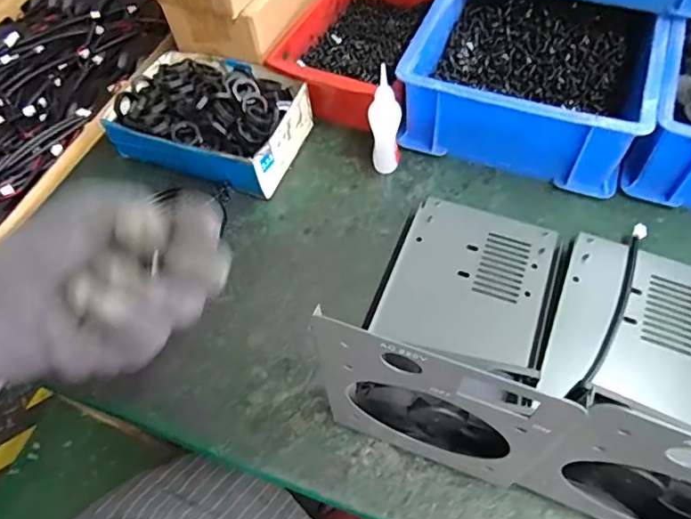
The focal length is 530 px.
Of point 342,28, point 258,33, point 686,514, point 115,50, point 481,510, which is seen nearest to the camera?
point 686,514

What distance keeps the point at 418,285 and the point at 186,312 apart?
19.1cm

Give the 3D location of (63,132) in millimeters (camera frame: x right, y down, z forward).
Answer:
(-289, -131, 541)

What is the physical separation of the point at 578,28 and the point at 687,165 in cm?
18.2

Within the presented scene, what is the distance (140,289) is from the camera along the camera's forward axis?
0.248 m

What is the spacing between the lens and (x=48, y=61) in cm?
61.5

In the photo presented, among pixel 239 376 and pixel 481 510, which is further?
pixel 239 376

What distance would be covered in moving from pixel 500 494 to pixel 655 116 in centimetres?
29.1

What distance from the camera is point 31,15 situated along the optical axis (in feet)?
2.244

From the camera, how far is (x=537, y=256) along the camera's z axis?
0.409 metres

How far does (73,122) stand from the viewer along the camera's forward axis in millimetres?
544

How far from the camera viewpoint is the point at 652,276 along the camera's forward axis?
395 mm

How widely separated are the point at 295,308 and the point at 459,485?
17.0cm

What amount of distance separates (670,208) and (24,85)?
0.670 meters

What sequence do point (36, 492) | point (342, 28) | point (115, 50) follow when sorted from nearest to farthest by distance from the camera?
point (342, 28) → point (115, 50) → point (36, 492)

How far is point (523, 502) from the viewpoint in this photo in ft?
1.075

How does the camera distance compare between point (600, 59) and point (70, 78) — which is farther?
point (70, 78)

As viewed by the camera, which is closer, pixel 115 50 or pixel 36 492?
pixel 115 50

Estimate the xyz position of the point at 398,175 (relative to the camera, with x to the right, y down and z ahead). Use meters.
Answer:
(0.048, -0.076, 0.477)

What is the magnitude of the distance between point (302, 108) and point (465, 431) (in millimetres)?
308

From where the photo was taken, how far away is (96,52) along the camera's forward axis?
2.030 feet

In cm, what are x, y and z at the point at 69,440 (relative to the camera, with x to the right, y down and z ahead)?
(-58.9, 38.5, 113.7)

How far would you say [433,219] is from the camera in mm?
433
